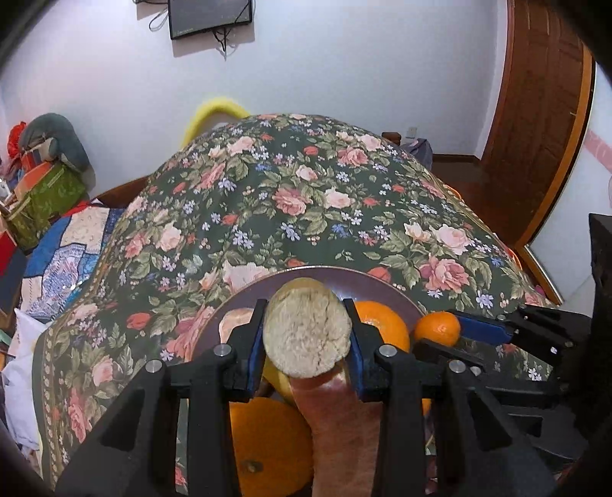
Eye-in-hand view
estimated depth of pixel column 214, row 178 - 35.4 cm.
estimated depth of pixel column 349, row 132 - 45.5 cm.
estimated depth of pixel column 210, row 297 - 20.7 cm.
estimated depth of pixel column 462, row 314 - 14.0 cm.
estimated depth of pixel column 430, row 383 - 6.1 cm.
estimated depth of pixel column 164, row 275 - 25.7 cm.
